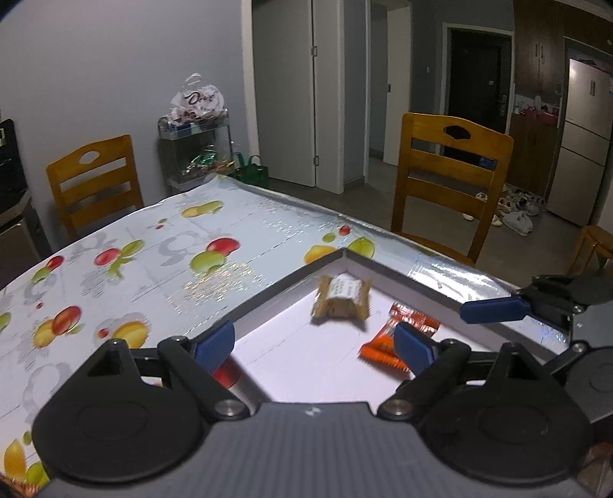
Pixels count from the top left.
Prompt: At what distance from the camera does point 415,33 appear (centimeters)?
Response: Approx. 237 centimeters.

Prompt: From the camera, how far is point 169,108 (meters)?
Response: Approx. 1.20 meters.

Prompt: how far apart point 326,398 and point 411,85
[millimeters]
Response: Approx. 3432 millimeters.

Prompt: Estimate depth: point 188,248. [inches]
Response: Approx. 17 inches.

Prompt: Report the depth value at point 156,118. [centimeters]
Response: Approx. 117 centimeters.

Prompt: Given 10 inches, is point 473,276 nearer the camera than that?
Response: No.

